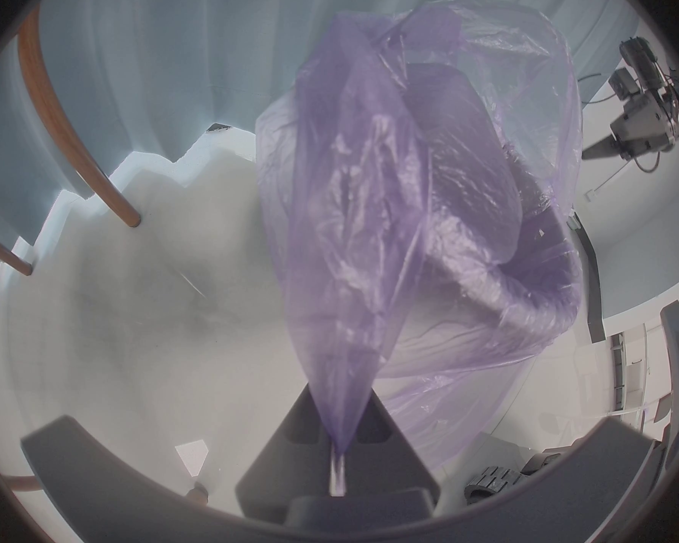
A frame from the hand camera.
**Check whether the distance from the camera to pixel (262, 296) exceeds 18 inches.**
no

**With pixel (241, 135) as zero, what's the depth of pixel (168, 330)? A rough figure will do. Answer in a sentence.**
That's about -6 inches.

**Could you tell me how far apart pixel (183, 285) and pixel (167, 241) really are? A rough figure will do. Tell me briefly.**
Around 3 inches, point to point.

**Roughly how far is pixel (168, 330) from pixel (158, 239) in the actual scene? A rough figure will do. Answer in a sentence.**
They're about 6 inches apart.

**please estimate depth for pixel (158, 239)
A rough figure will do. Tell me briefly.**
Depth: 10 inches.

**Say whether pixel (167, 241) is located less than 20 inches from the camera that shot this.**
yes

